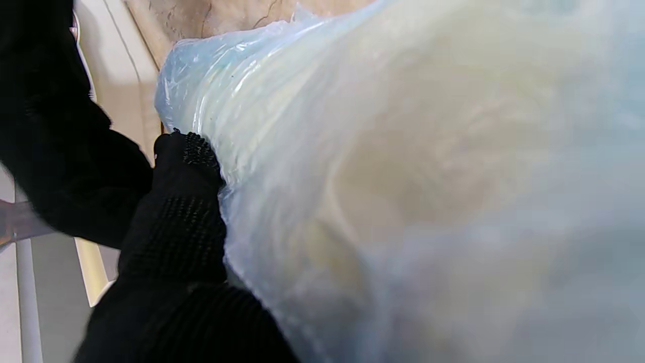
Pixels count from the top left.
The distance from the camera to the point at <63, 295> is 39.7 centimetres.
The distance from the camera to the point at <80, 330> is 36.7 centimetres.
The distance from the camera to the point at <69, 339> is 35.6 centimetres.
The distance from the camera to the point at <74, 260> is 44.6 centimetres.
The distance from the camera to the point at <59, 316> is 37.4 centimetres.
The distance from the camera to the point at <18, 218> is 48.2 centimetres.
